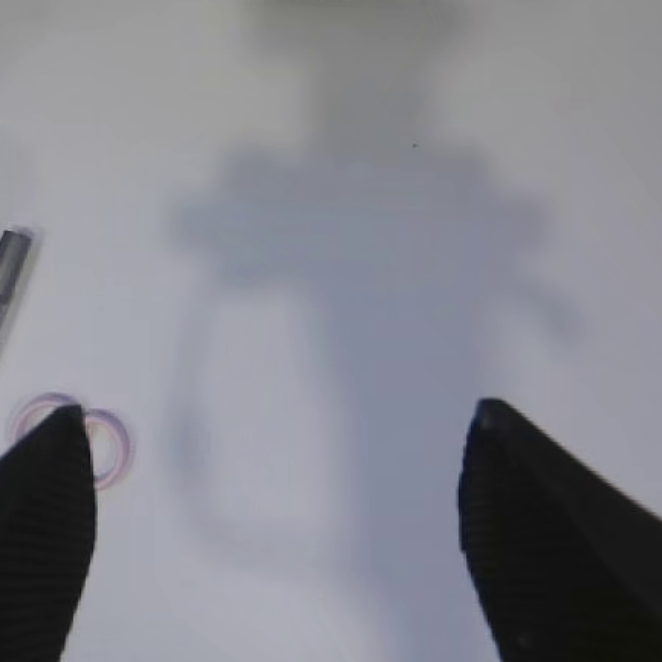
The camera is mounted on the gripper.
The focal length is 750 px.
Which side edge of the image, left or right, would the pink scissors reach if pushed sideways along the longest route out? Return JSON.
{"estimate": "right"}
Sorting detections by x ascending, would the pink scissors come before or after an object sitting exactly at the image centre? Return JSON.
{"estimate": "before"}
